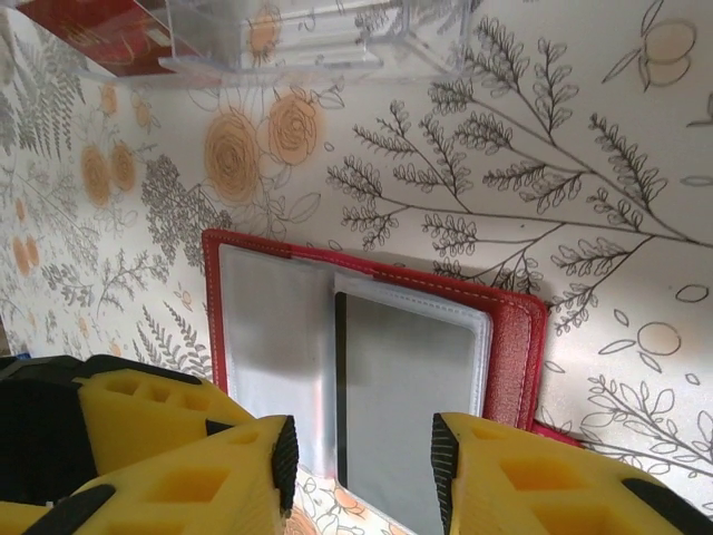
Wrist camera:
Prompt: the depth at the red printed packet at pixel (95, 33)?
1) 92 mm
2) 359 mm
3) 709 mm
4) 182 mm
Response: 4) 182 mm

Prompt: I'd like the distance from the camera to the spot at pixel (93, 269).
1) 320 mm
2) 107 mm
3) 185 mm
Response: 1) 320 mm

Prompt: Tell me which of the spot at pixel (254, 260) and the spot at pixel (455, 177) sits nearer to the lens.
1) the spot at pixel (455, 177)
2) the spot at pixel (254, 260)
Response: 1) the spot at pixel (455, 177)

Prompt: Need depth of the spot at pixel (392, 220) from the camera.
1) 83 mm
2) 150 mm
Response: 2) 150 mm

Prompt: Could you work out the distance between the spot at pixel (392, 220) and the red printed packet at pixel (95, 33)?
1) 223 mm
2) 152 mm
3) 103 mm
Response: 2) 152 mm

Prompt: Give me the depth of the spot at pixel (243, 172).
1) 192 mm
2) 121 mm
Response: 1) 192 mm

